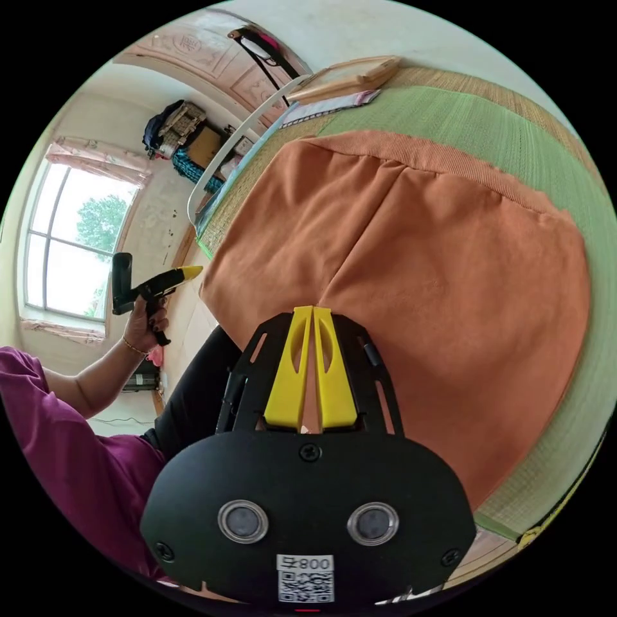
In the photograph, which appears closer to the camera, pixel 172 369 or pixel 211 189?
pixel 211 189

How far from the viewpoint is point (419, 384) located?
129 millimetres

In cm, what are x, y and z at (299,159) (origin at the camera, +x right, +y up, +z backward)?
(-2.3, 25.4, -23.3)

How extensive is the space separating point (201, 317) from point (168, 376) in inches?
59.90

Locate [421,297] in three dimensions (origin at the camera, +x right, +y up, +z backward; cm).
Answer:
(10.0, 1.5, -14.7)

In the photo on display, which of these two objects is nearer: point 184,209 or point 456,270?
point 456,270

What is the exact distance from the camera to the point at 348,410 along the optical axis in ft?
0.207

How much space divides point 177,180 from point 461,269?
9.305ft

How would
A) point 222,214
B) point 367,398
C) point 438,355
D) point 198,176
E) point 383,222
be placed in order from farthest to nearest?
point 198,176, point 222,214, point 383,222, point 438,355, point 367,398

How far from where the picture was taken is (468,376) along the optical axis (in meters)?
0.116

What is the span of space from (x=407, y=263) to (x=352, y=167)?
173 millimetres

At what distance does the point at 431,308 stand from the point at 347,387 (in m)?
0.122

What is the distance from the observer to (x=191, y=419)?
9.89 inches

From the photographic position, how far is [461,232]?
0.143 meters

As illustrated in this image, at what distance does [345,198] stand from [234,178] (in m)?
0.531

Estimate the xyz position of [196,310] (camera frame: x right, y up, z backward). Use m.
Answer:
(-1.231, 0.030, -1.682)

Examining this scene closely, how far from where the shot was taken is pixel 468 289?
0.439 ft

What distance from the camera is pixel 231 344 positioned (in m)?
0.308

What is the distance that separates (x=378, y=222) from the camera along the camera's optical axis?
16.7 centimetres

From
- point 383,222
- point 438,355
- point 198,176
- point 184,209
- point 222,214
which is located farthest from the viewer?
point 184,209

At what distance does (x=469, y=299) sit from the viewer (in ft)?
0.432

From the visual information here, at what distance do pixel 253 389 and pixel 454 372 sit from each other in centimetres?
15.9

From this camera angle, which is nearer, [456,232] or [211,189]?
[456,232]
